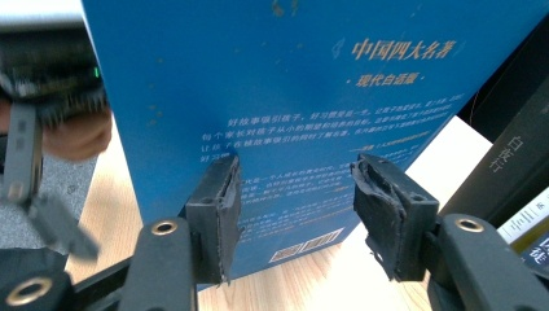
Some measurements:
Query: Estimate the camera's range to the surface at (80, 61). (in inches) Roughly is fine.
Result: Approx. 6 inches.
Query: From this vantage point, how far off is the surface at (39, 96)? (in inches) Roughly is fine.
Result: Approx. 6 inches.
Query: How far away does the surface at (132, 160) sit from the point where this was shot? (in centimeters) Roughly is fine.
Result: Approx. 10 centimeters.
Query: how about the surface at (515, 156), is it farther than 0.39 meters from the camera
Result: Nope.
